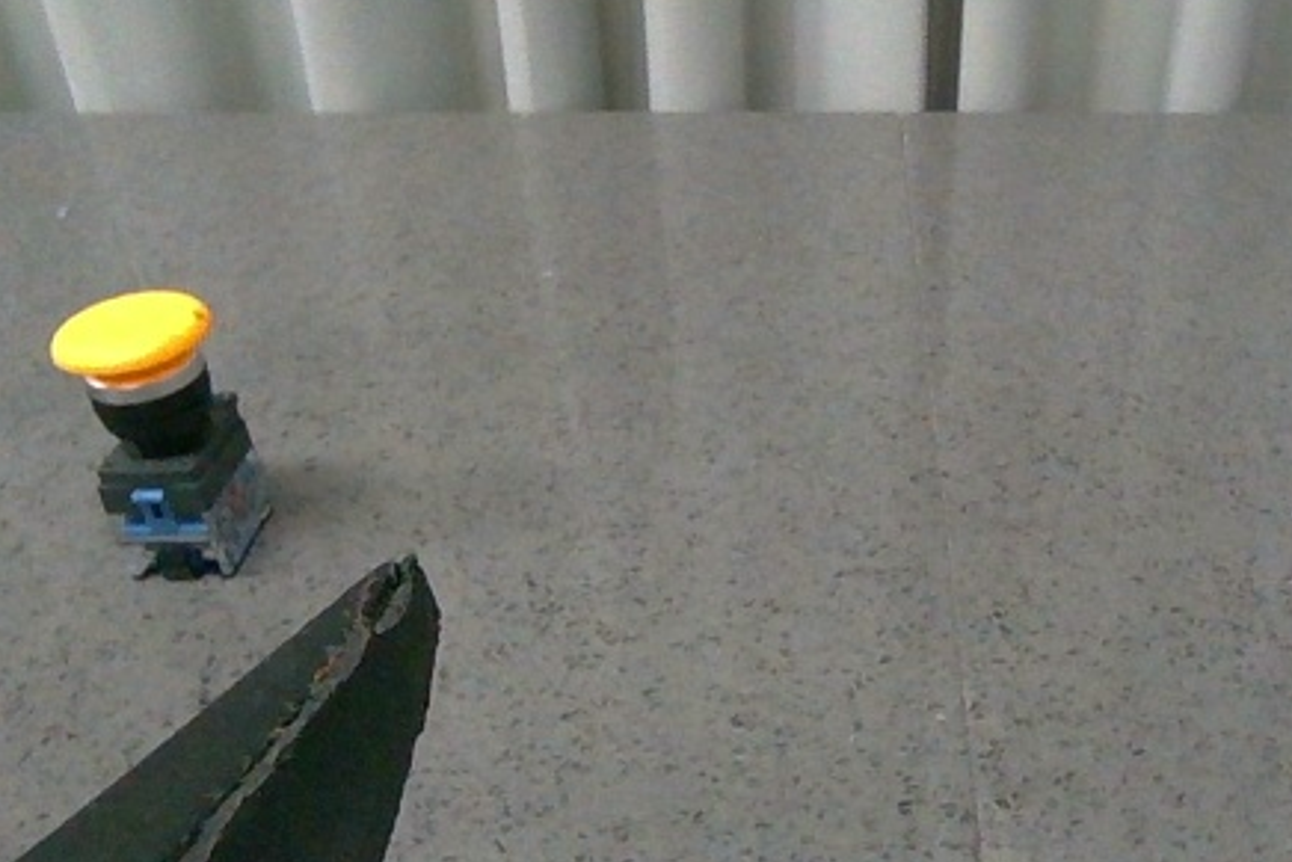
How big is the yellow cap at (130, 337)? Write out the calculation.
Physical span ≈ 3.8 cm
Edges: (54, 337), (205, 337)
Span in pixels = 205 − 54 = 151 px
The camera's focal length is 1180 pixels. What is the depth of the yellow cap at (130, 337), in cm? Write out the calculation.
Depth = focal length × physical span / span in pixels = 1180 × 3.8 / 151 = 29.7 cm
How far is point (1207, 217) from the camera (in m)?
0.536
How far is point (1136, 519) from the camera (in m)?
0.355
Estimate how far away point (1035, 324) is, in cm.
45.6
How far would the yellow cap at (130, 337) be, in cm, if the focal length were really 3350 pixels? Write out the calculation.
Depth = focal length × physical span / span in pixels = 3350 × 3.8 / 151 = 84.3 cm
